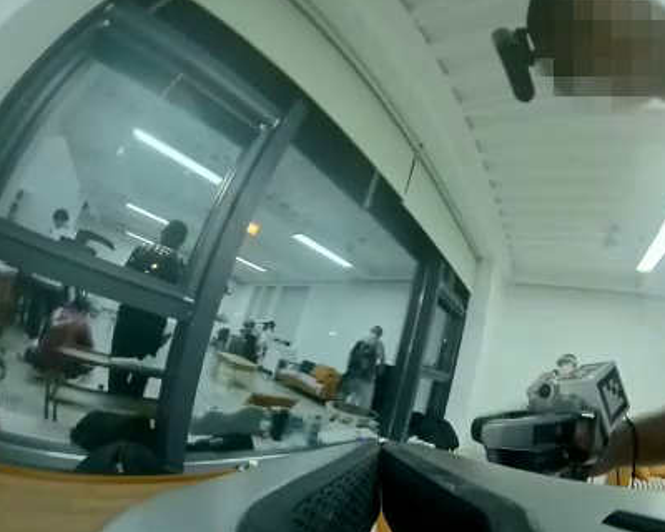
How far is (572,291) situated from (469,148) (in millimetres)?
2582

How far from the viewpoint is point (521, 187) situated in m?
1.967

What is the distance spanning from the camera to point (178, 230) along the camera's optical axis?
0.915 metres

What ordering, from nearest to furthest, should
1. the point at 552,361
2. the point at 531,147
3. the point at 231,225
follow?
the point at 231,225, the point at 531,147, the point at 552,361

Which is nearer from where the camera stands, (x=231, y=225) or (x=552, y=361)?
(x=231, y=225)

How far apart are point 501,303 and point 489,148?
216.6 centimetres

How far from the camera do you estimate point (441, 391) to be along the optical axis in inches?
93.69

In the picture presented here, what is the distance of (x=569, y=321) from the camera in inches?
94.10

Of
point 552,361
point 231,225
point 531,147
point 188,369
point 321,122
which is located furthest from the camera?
point 552,361

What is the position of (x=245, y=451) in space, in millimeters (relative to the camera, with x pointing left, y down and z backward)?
(478, 901, -1032)

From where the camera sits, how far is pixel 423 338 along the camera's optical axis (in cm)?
195.8

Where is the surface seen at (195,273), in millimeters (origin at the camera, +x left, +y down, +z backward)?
(465, 11, -828)

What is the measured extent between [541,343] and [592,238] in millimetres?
1495

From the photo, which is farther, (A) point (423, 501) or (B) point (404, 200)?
(B) point (404, 200)

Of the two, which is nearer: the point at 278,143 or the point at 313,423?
the point at 278,143

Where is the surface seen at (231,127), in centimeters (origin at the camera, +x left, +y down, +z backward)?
(42.5, -59.0, -102.2)

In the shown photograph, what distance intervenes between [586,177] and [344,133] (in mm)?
1992

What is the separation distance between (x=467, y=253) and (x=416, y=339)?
1.241m

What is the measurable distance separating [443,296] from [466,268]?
573 mm

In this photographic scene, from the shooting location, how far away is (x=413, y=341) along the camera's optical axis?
198.4 centimetres

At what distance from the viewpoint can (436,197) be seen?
200.3 cm

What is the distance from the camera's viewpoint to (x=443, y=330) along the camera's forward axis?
248.5 centimetres

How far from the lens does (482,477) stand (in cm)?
5.1
